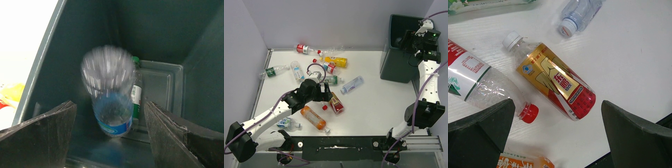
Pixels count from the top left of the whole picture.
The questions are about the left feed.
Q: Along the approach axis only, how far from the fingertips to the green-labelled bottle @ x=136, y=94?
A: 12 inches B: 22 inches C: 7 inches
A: C
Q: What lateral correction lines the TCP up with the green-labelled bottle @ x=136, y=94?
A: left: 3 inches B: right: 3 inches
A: B
